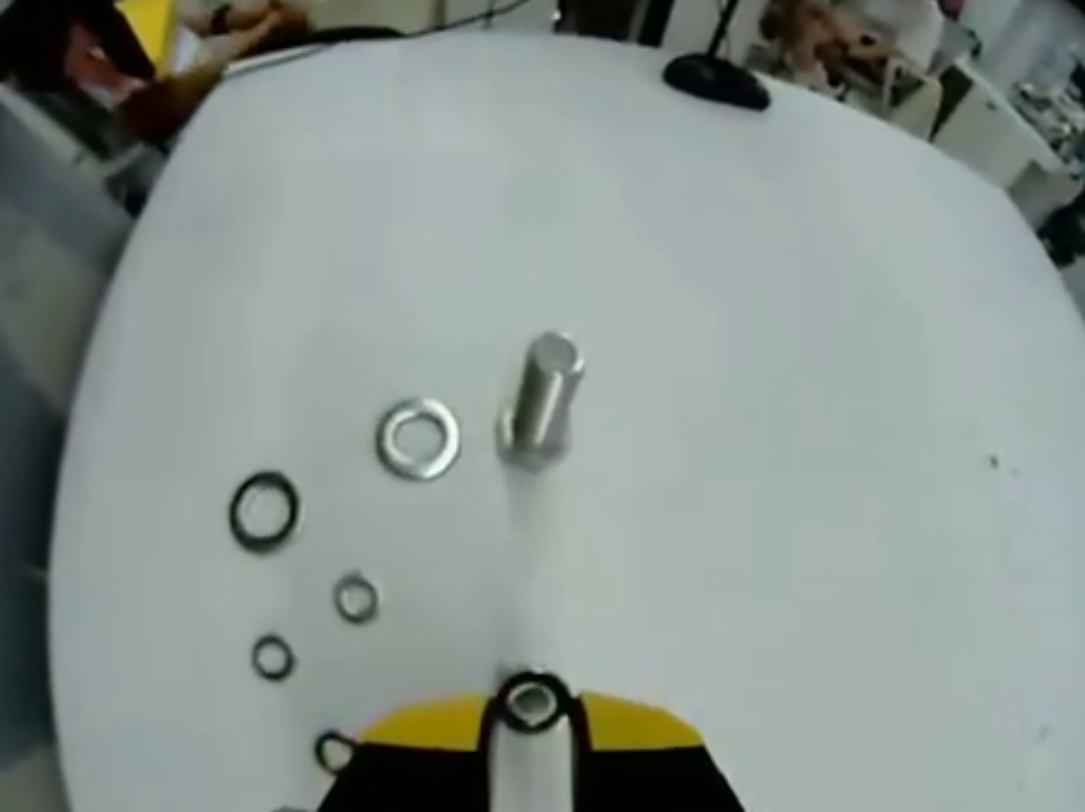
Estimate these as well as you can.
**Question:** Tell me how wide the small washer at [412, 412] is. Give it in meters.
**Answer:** 0.035 meters

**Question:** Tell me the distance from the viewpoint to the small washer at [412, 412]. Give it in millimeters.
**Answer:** 217 millimeters

